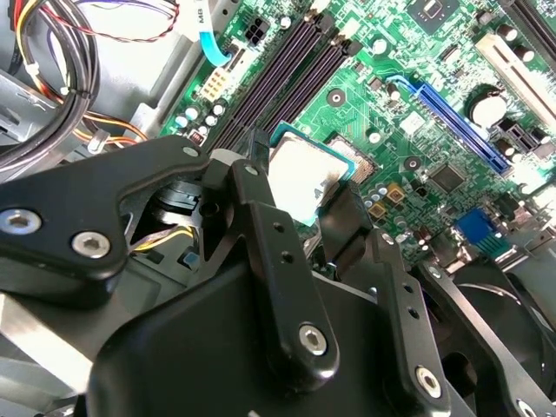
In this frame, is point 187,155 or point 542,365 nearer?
point 187,155

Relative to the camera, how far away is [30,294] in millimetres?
60

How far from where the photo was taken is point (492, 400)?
0.085 m

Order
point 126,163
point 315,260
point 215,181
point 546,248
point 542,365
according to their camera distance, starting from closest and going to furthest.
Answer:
point 126,163 → point 215,181 → point 542,365 → point 546,248 → point 315,260

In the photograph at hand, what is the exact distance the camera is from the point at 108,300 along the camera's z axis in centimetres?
6.7

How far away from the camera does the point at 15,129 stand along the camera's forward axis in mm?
199

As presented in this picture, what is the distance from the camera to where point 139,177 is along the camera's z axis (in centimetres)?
8.5

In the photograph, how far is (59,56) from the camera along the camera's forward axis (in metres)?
0.203

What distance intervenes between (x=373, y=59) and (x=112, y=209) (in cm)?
18.7

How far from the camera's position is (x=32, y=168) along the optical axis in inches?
7.58

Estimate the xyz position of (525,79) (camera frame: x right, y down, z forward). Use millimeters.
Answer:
(143, -73, 196)

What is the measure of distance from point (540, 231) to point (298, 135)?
0.621 ft

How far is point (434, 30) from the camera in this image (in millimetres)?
197

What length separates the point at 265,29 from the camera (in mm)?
198

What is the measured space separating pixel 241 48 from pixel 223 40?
0.041ft

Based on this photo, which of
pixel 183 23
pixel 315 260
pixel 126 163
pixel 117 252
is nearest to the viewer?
pixel 117 252

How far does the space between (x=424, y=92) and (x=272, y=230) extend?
170 mm

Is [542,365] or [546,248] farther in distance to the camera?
[546,248]

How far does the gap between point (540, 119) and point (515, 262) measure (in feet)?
0.321

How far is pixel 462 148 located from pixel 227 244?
0.676ft

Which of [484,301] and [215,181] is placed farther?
[484,301]

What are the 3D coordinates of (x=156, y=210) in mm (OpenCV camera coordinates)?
(-36, 1, 104)

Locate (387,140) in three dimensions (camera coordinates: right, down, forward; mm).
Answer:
(76, -46, 237)
